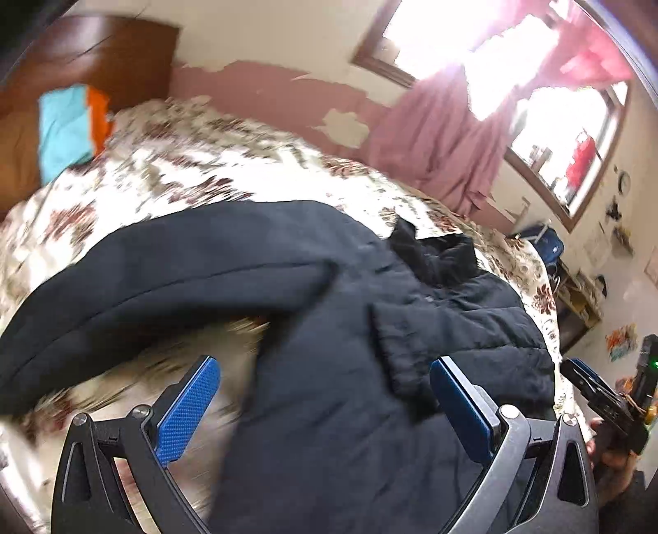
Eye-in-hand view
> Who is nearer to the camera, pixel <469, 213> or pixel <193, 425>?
pixel <193, 425>
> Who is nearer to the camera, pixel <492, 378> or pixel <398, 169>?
pixel <492, 378>
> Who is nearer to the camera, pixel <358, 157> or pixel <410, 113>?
pixel <410, 113>
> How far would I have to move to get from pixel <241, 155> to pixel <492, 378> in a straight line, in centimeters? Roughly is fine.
83 centimeters
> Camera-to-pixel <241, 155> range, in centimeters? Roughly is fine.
70 centimeters
